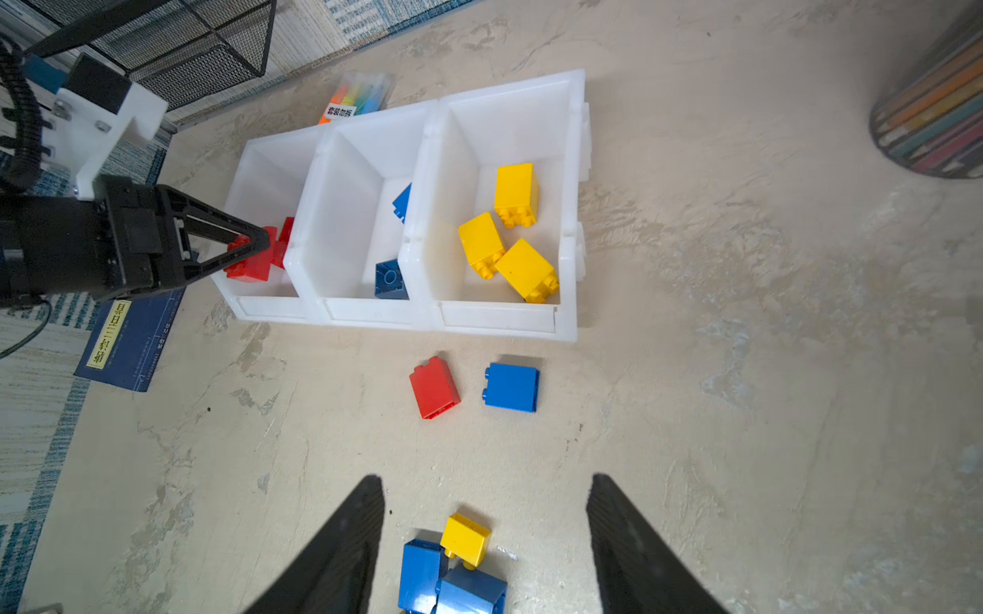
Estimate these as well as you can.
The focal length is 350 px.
<question>For a loop over y counting down from height-1 in top-left-origin pixel coordinates, which is reached first, the blue brick @ (472, 591) or the blue lego @ (513, 382)?</question>
<answer>The blue brick.</answer>
<question>If you slide a sheet of paper down over the printed photo from its top edge, which of the blue lego @ (513, 382) or the yellow brick @ (516, 186) gets hidden first?</question>
<answer>The yellow brick.</answer>
